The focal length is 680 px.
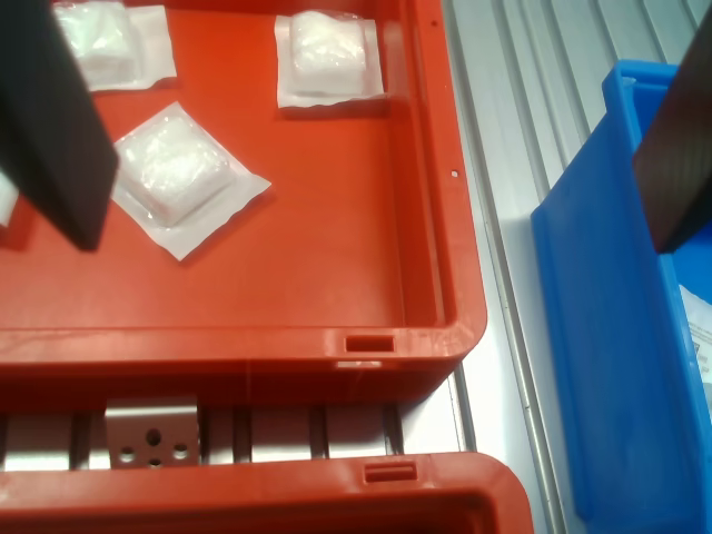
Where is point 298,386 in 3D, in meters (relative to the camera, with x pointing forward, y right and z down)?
(0.329, -0.028, 0.062)

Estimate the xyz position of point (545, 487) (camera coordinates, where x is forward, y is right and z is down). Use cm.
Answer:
(36.4, 10.1, 12.1)

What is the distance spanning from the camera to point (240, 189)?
0.404 meters

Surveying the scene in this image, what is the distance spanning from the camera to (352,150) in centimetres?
43.8

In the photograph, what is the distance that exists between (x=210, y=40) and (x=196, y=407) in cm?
26.3

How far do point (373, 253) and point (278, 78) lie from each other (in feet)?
0.448

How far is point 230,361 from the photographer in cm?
29.0

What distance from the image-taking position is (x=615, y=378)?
1.078 ft

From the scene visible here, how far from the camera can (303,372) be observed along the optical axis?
0.309 m

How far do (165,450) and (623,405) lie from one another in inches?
8.48

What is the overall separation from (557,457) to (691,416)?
11.8 centimetres

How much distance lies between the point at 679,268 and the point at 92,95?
15.07 inches

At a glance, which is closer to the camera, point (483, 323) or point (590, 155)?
point (483, 323)

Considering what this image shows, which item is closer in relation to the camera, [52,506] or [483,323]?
[52,506]

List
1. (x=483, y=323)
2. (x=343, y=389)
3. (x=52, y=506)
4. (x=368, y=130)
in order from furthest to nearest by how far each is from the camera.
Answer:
(x=368, y=130) → (x=343, y=389) → (x=483, y=323) → (x=52, y=506)

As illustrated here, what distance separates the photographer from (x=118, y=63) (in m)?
0.421

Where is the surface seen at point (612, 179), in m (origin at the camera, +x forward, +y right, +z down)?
(0.337, 0.126, -0.040)

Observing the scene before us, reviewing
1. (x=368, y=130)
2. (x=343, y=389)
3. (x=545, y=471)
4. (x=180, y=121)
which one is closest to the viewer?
(x=343, y=389)

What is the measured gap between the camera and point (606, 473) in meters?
0.336

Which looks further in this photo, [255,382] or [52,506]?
[255,382]

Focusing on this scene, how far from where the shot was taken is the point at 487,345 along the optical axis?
1.293 ft

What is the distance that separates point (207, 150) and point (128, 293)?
0.301 ft

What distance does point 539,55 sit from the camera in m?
0.502
